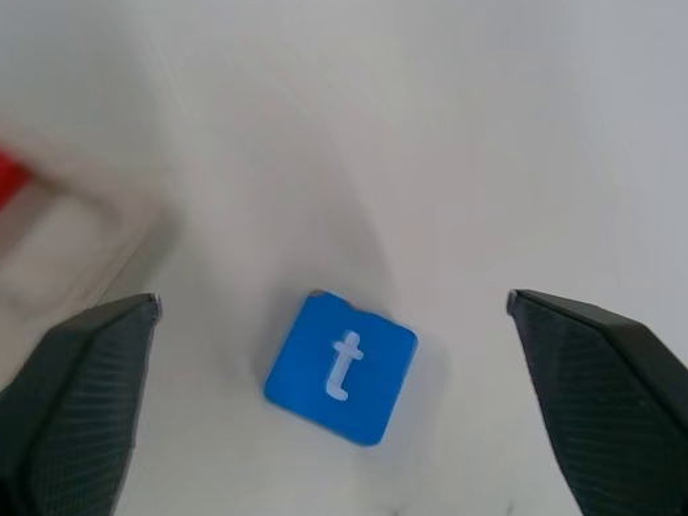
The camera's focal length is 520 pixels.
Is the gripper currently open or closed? Open
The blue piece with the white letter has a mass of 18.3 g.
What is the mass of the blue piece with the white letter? The blue piece with the white letter has a mass of 18.3 g.
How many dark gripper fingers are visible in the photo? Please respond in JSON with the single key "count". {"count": 2}
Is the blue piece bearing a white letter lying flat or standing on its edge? Lying flat
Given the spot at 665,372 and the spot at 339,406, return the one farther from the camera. the spot at 339,406
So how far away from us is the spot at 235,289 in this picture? 5.9 inches
